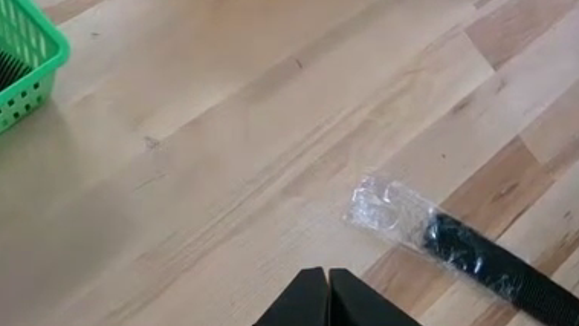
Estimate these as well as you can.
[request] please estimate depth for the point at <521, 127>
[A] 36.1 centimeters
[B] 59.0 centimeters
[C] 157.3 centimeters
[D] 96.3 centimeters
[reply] [A]
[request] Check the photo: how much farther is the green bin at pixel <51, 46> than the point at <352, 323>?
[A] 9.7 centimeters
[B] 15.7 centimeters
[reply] [B]
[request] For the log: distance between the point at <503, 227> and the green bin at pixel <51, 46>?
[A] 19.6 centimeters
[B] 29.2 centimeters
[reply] [B]
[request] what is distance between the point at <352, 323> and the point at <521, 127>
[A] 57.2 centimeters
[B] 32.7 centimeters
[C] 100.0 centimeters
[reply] [B]
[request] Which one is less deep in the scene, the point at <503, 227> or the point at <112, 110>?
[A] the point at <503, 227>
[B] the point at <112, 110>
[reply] [B]
